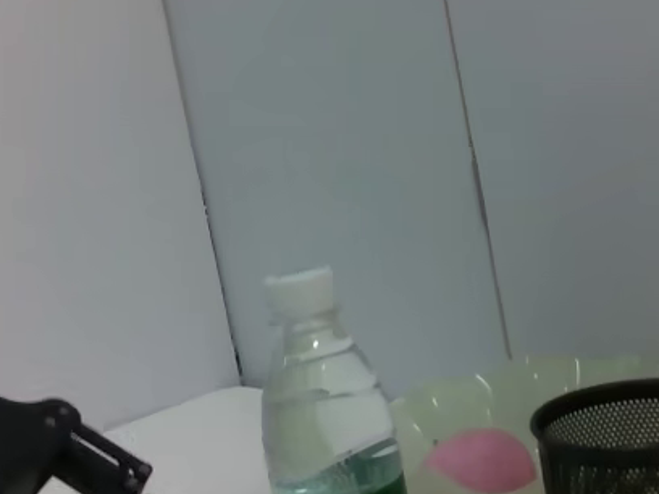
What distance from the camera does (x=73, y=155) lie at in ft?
3.06

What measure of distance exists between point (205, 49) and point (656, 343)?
0.53m

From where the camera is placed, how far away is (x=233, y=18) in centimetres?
89.3

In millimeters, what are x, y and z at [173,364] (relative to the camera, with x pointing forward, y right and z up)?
(991, -157, -118)

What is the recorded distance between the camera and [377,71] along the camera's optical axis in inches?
29.55

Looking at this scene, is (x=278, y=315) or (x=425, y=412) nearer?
(x=278, y=315)

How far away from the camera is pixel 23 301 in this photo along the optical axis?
2.967 feet

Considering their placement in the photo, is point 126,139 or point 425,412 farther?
point 126,139

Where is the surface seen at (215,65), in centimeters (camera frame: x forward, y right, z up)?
(93.7, -10.9, 17.4)

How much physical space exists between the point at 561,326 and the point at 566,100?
0.506 feet

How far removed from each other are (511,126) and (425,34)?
3.93 inches

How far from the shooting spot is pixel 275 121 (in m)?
0.88

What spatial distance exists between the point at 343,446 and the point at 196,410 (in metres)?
0.56

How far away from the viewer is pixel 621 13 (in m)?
0.57

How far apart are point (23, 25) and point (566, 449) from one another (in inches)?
27.94

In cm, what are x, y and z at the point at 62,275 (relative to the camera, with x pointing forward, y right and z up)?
(92.5, -25.0, -2.6)

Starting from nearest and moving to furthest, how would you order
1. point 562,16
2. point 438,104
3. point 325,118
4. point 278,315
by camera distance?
point 278,315 → point 562,16 → point 438,104 → point 325,118

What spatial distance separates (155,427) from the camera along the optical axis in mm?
925

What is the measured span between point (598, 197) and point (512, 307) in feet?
0.38

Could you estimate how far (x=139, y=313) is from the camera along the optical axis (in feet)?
3.18

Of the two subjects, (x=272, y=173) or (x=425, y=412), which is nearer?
(x=425, y=412)

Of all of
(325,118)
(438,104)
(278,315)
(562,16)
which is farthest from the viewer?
(325,118)

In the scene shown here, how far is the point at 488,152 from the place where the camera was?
2.221 feet
